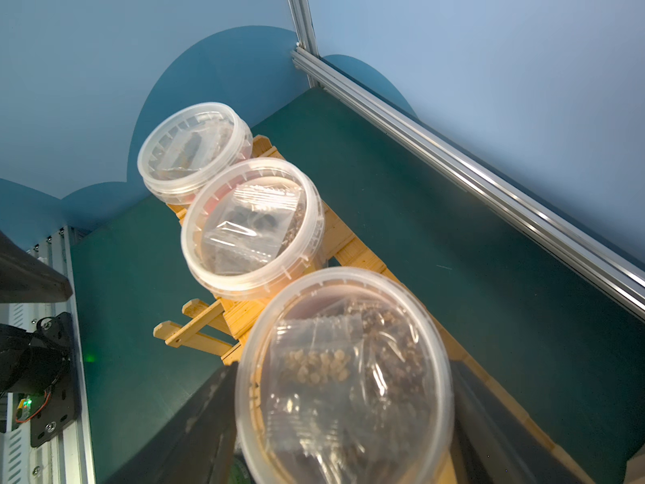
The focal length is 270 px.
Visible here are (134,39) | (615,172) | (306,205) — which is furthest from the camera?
(134,39)

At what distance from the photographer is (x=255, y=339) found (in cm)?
9.7

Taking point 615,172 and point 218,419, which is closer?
point 218,419

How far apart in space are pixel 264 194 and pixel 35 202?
76.7 cm

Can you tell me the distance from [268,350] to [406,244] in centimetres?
42.1

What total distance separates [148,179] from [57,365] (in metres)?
0.532

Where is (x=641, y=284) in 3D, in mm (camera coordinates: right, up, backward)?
(383, -48, -313)

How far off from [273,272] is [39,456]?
1.990 ft

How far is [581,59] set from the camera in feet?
0.854

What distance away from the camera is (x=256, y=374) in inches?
3.65

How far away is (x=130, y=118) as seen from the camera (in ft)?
1.960

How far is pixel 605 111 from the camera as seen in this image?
269 mm

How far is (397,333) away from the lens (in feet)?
0.305

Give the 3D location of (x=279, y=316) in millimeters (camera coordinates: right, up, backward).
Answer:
(-15, -25, -101)

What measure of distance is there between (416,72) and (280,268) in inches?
18.74

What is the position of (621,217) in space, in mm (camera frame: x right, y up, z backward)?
(369, 28, -318)

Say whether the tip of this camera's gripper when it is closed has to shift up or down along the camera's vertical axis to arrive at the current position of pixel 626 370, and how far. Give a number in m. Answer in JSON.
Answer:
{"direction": "down", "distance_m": 0.108}

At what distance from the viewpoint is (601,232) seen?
1.144 ft

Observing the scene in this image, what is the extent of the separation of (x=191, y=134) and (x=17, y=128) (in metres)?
0.610

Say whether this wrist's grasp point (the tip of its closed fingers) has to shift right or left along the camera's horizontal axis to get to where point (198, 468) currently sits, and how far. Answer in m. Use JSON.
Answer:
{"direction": "left", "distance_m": 0.039}

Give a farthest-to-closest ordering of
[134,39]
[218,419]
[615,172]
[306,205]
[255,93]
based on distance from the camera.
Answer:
[255,93], [134,39], [615,172], [306,205], [218,419]

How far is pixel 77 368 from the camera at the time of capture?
50.5 cm

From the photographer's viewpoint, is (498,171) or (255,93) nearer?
(498,171)

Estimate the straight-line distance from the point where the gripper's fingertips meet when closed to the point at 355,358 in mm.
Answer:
13

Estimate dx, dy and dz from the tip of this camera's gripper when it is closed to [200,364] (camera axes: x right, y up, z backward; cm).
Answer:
(-20.3, -14.1, -36.7)

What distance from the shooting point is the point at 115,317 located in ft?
1.779
